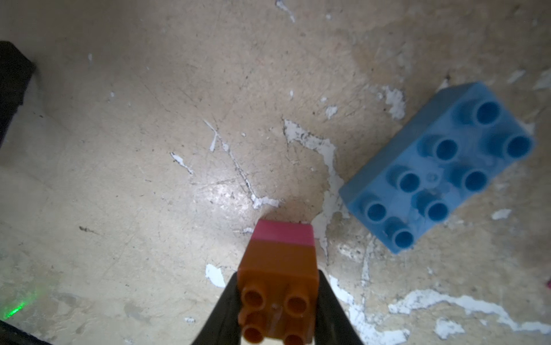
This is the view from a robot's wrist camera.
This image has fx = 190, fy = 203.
Prompt: Let me check the distance from the long blue brick seen at (438, 167) to the spot at (401, 132).
[1] 2.1 centimeters [2] 3.6 centimeters
Response: [1]

Prompt: Length of the straight line joining the spot at (92, 124) and the spot at (60, 208)?
[1] 3.1 centimeters [2] 6.5 centimeters
Response: [2]

Prompt: What's the camera's distance to the long blue brick seen at (438, 167)?
[1] 33.3 centimeters [2] 16.0 centimeters [3] 7.7 centimeters
Response: [3]

Prompt: what is distance between the spot at (331, 320) and the spot at (89, 122)
[1] 7.6 centimeters [2] 15.4 centimeters [3] 3.7 centimeters
Response: [2]

Prompt: I'd like the distance from the camera to the spot at (60, 208).
[1] 8.9 centimeters [2] 6.0 centimeters [3] 13.0 centimeters [4] 4.1 centimeters
Response: [3]

Prompt: which is nearer, the spot at (89, 122) or the spot at (331, 320)
[1] the spot at (89, 122) [2] the spot at (331, 320)
Response: [2]

